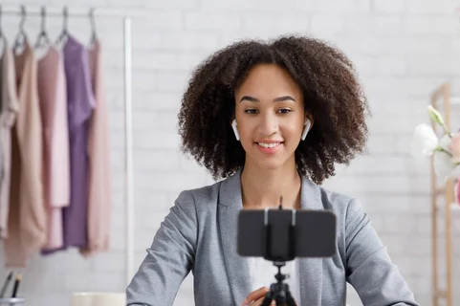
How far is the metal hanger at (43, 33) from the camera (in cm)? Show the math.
Edges: (44, 6), (37, 49)
Real size: about 17.8 cm
Size in the image = sqrt((44 - 37)^2 + (49 - 6)^2) = 44 px
Focal length: about 870 px
Depth = focal length * real size / size in the image = 870 * 17.8 / 44 = 352.0 cm
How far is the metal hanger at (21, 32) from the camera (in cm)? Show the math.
Edges: (24, 5), (15, 52)
Real size: about 19.9 cm
Size in the image = sqrt((24 - 15)^2 + (52 - 5)^2) = 48 px
Depth = focal length * real size / size in the image = 870 * 19.9 / 48 = 360.7 cm
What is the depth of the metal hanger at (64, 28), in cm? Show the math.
Edges: (66, 6), (57, 45)
Real size: about 16.3 cm
Size in the image = sqrt((66 - 57)^2 + (45 - 6)^2) = 40 px
Depth = focal length * real size / size in the image = 870 * 16.3 / 40 = 354.5 cm
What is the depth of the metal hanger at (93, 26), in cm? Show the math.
Edges: (91, 7), (93, 44)
Real size: about 14.9 cm
Size in the image = sqrt((93 - 91)^2 + (44 - 7)^2) = 37 px
Depth = focal length * real size / size in the image = 870 * 14.9 / 37 = 350.4 cm
